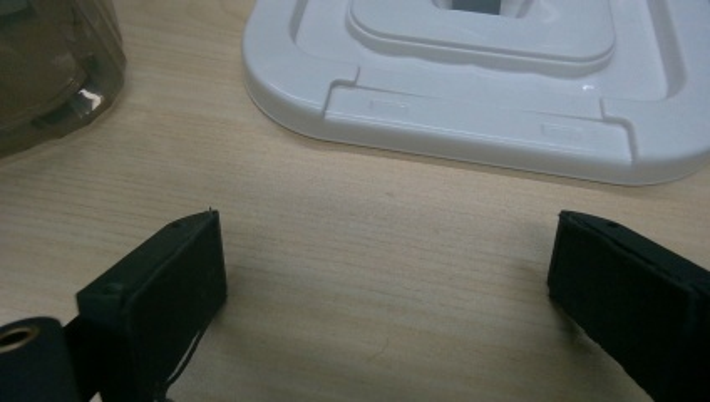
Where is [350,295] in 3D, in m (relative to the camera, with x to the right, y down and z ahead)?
(-0.001, 0.026, 0.098)

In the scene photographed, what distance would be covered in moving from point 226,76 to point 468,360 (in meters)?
0.12

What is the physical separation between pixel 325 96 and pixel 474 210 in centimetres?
5.8

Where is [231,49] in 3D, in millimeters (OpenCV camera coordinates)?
(-49, -60, 144)

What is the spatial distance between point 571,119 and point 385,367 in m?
0.09

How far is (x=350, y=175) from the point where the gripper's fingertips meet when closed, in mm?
18

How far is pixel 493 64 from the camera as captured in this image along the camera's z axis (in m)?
0.13

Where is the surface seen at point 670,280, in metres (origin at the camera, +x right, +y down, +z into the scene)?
(0.051, 0.013, 0.059)

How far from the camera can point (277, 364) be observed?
3.54 inches

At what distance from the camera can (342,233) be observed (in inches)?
4.20

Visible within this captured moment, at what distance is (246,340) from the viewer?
0.304 ft

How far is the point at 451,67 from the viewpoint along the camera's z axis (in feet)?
0.42

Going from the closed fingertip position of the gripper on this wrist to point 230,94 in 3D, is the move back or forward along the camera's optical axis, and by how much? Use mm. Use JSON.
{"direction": "forward", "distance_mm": 20}

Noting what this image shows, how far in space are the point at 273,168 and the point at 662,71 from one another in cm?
13.8

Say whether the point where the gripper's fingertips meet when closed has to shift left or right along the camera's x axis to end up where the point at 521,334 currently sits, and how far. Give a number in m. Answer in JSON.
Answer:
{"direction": "right", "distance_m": 0.034}

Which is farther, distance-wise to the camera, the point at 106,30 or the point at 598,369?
the point at 106,30

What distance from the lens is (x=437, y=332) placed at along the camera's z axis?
0.307 ft

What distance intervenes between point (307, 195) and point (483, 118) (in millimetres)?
60

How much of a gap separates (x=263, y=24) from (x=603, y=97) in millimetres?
117

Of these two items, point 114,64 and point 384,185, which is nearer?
point 384,185

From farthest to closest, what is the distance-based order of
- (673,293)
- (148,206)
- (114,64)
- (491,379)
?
(114,64)
(148,206)
(491,379)
(673,293)

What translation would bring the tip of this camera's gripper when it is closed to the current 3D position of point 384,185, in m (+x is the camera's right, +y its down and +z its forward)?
(0.001, -0.011, 0.002)

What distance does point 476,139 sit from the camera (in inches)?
4.33

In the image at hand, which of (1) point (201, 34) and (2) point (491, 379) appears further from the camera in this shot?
(1) point (201, 34)

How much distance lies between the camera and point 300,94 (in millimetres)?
114

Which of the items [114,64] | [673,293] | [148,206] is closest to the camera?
[673,293]

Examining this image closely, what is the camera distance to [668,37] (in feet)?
0.42
